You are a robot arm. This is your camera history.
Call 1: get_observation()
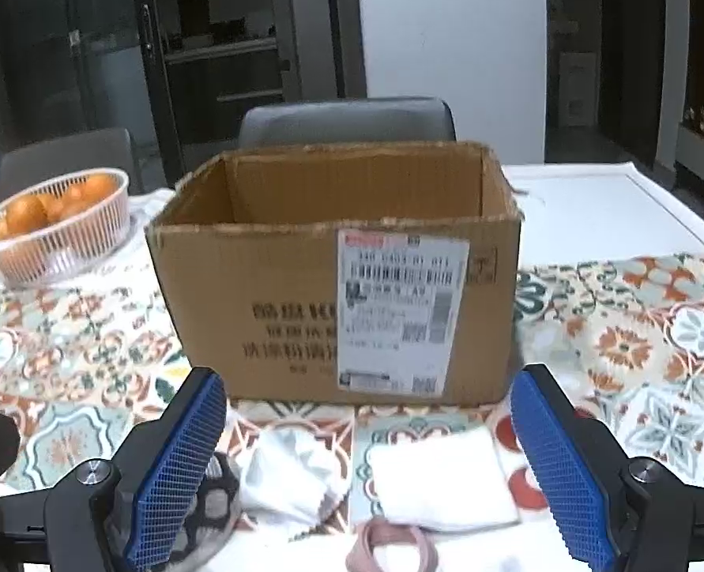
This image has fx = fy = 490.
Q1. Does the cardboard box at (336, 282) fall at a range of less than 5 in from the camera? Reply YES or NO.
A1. NO

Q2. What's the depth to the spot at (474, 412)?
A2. 13.0 in

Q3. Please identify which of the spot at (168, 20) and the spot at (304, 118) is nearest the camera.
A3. The spot at (304, 118)

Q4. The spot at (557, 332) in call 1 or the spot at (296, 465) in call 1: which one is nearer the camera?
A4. The spot at (296, 465) in call 1

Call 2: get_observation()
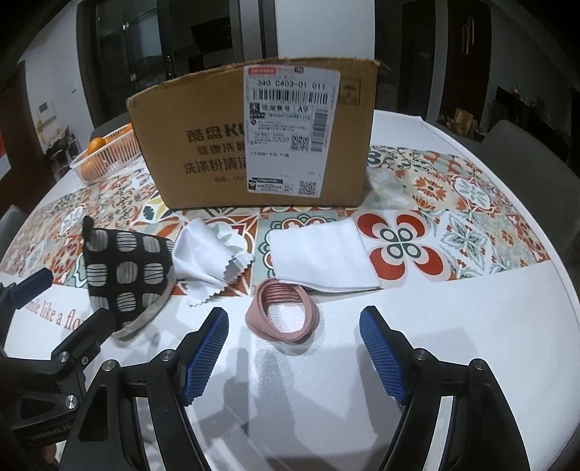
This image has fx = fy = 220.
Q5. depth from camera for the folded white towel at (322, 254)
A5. 7.1 in

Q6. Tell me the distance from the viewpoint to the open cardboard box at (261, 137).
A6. 6.7 in

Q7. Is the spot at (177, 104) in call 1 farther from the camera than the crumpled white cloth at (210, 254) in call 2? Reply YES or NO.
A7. YES

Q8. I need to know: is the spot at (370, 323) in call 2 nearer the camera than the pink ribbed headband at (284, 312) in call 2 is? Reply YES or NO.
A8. YES

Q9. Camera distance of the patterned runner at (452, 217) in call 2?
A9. 8.5 in

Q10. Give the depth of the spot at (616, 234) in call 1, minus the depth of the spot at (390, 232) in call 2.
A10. 12.4 in

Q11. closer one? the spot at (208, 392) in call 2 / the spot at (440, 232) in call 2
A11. The spot at (208, 392) in call 2

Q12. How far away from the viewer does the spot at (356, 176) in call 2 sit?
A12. 7.7 in

